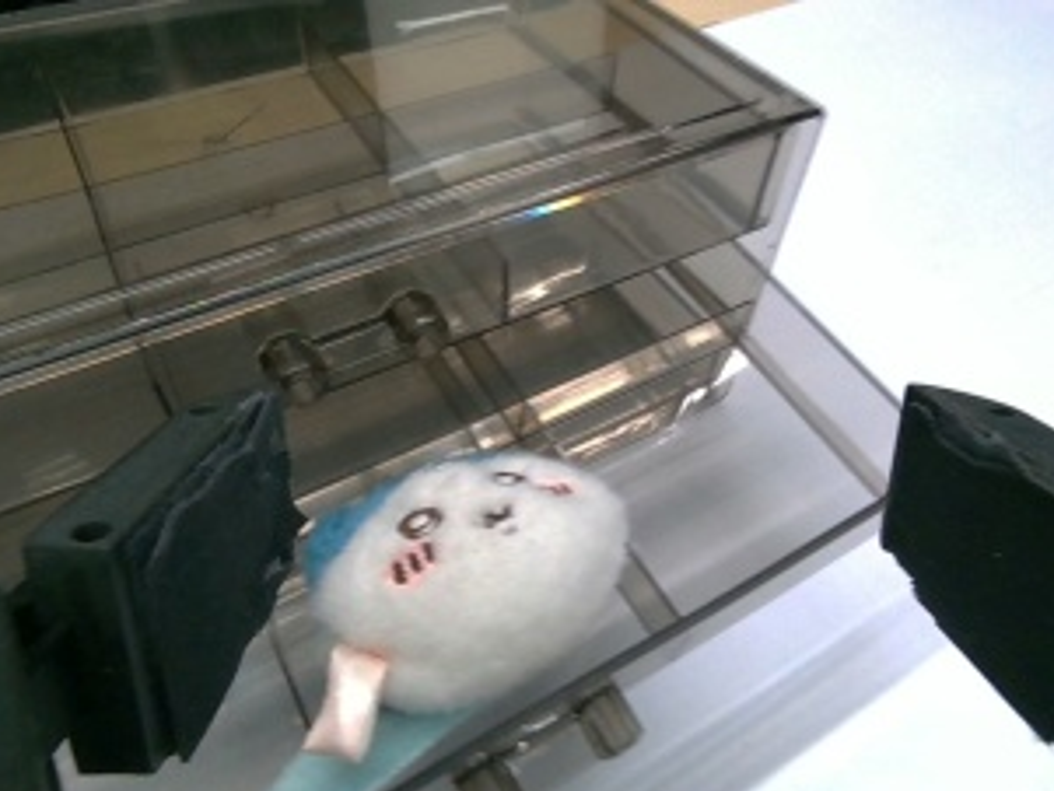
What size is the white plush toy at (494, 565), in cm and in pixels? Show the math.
Real size ≈ 5.9 cm
Edges: (337, 636), (622, 509)
Size in the image = √((622 - 337)² + (636 - 509)²) = 312 px
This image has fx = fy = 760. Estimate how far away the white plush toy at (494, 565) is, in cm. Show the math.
Distance from the camera = focal length · real size / size in the image = 760 · 5.9 / 312 = 14.4 cm
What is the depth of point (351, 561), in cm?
13.5
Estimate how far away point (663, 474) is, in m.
0.233
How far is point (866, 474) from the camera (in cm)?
19.2
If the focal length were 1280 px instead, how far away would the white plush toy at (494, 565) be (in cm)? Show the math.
Distance from the camera = focal length · real size / size in the image = 1280 · 5.9 / 312 = 24.2 cm
